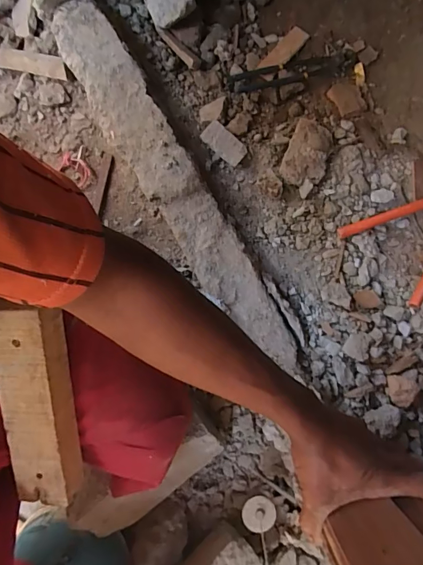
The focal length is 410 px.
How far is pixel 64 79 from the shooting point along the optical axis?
2.323 feet

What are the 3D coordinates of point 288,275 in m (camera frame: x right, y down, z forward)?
(0.122, -0.014, 0.634)

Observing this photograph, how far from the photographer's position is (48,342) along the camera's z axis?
377 mm

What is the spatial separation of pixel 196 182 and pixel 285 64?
0.269m

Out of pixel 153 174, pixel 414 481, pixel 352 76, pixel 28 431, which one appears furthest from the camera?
pixel 352 76

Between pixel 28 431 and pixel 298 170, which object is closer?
pixel 28 431

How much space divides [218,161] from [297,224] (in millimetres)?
164

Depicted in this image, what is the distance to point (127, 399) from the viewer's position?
1.506ft

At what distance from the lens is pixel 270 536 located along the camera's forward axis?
62.0cm

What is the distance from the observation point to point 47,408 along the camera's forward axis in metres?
0.406

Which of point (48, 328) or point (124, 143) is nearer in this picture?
point (48, 328)

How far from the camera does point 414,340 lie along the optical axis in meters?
0.598

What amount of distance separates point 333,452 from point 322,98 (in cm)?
54.4

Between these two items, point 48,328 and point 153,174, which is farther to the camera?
point 153,174

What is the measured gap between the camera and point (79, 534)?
583 mm

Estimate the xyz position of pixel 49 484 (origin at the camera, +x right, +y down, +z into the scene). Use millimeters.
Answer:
(-160, 198, 441)

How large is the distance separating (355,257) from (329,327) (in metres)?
0.115

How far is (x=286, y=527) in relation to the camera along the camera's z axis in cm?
61.0

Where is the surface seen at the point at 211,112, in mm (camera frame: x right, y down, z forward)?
(1, -282, 640)

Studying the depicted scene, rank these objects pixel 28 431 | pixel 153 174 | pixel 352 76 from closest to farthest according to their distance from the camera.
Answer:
pixel 28 431, pixel 153 174, pixel 352 76

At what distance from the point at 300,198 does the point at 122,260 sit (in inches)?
16.30

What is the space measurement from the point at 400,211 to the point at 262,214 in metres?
0.218

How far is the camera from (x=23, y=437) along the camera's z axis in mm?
423
